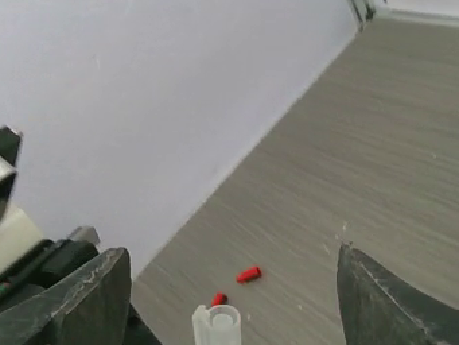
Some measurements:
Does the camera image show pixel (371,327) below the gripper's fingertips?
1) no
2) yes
2) yes

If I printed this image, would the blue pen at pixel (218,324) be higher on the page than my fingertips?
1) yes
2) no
2) no

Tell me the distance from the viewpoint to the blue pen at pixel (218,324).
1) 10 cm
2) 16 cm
2) 16 cm

